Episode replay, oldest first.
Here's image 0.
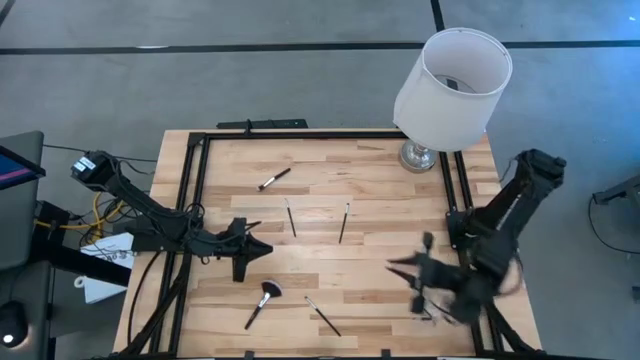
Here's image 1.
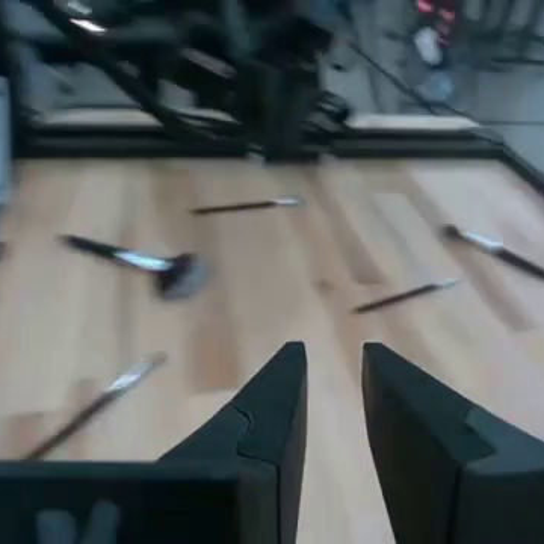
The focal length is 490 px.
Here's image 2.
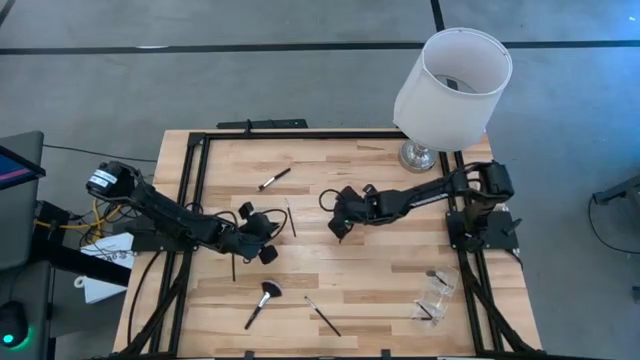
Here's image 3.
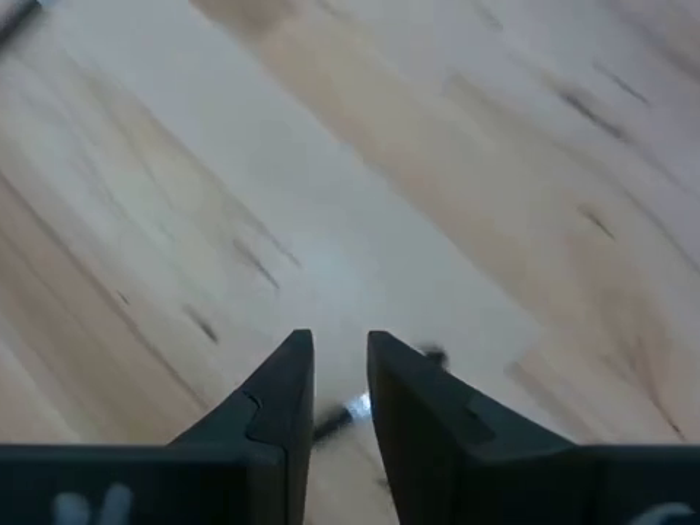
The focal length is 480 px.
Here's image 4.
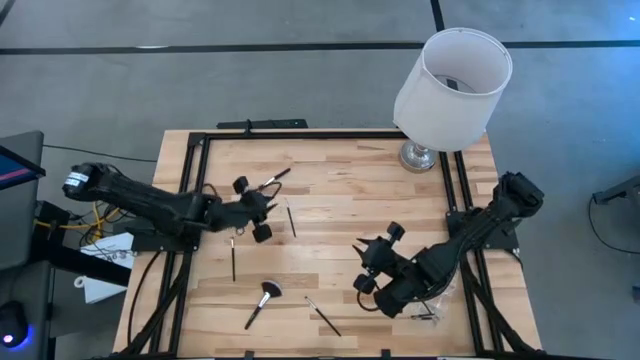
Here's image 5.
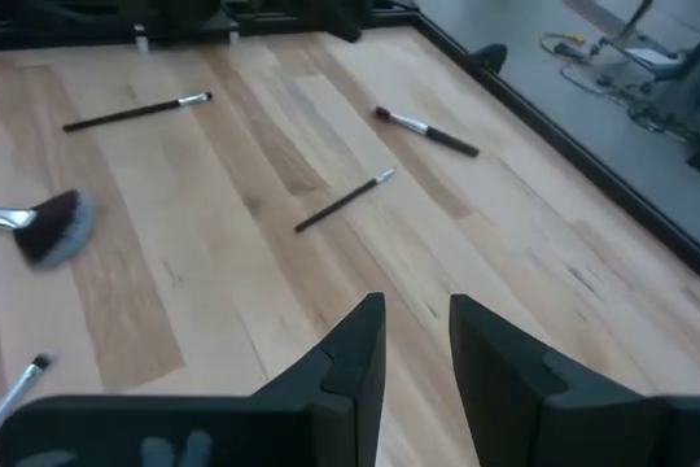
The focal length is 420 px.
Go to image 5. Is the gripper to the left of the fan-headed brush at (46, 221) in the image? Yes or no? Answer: No.
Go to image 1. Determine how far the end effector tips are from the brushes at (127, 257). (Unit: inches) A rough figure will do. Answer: Roughly 17 inches.
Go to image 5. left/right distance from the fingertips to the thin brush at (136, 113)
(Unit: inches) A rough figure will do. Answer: Left 10 inches.
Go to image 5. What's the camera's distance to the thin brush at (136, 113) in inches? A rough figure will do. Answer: Roughly 16 inches.
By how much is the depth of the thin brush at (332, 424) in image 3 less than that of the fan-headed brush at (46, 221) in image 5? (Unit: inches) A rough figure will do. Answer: 6 inches.
